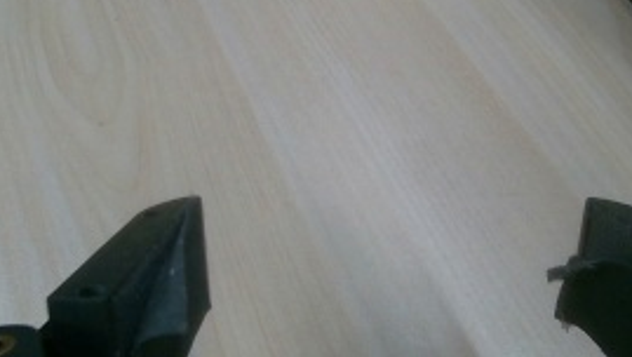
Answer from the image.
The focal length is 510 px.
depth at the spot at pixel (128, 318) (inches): 3
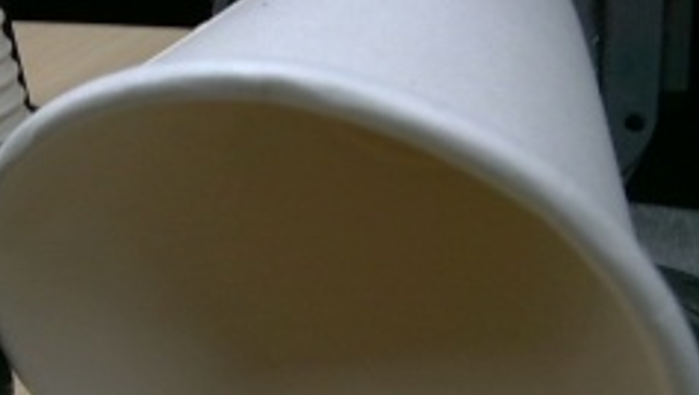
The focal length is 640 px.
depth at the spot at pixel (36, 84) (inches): 18
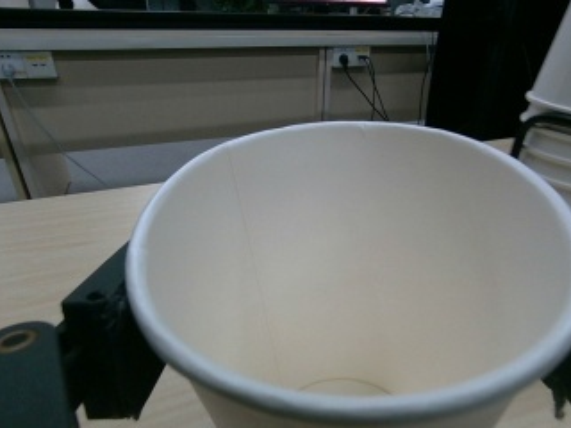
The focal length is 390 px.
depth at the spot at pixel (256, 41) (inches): 57
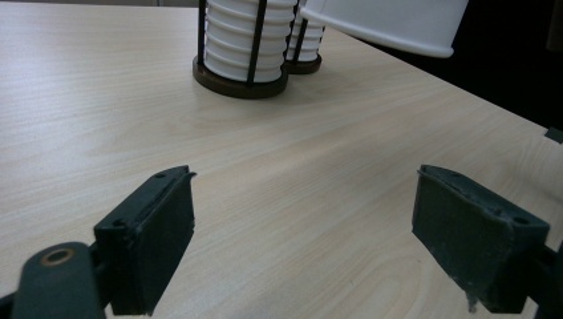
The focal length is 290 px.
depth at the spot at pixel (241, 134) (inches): 10
